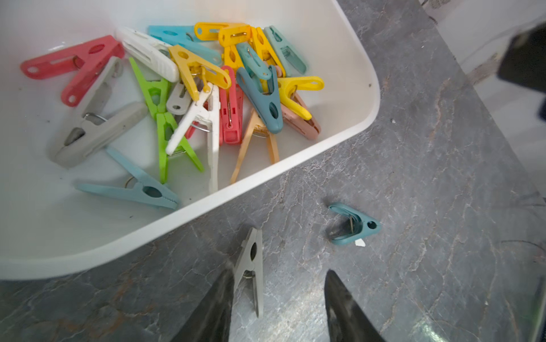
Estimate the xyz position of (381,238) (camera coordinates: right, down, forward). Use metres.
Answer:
(0.107, 0.067, 0.197)

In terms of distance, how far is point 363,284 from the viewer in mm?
175

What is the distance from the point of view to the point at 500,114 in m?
0.426

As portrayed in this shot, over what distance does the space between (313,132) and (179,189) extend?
12.3 cm

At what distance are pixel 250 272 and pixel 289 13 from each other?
220 mm

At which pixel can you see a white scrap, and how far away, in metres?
[360, 243], 0.186 metres

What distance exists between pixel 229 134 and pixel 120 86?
3.36 inches

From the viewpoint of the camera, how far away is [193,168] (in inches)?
5.72

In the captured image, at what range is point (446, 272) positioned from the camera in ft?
0.714

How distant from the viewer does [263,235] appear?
155 millimetres

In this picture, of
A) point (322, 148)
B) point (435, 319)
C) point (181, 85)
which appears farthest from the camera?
point (435, 319)

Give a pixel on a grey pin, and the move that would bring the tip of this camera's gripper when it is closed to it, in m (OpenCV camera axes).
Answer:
(251,266), offset (-0.019, 0.018, 0.048)

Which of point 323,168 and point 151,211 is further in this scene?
point 323,168

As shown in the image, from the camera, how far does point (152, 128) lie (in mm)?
142

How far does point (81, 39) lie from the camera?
0.134 m

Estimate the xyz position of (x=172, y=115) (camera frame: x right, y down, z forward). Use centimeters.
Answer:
(-7.6, -3.6, 13.8)

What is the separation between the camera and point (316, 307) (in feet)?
0.507

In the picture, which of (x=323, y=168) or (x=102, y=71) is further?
(x=323, y=168)

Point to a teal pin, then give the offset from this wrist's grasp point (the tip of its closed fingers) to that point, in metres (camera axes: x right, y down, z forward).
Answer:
[352,225], offset (0.070, -0.001, 0.083)

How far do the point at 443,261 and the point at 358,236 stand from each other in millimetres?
140
